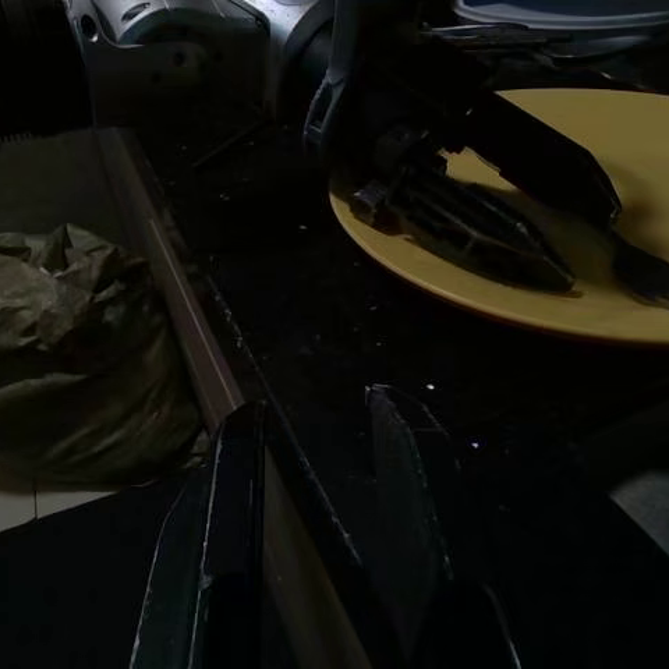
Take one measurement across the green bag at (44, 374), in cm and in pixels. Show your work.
Actual size ≈ 46.7 cm
Edge pixels: (28, 236), (57, 480)
Size in pixels = sqrt((57 - 28)^2 + (480 - 236)^2) = 246 px
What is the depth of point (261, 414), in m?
0.099
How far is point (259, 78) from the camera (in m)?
0.251
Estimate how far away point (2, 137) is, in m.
0.236
